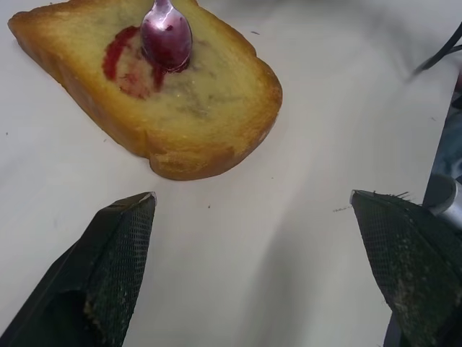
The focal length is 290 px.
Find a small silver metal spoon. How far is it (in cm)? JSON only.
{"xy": [166, 29], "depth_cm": 14.6}
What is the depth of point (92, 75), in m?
0.141
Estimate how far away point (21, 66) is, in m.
0.156
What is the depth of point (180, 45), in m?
0.152
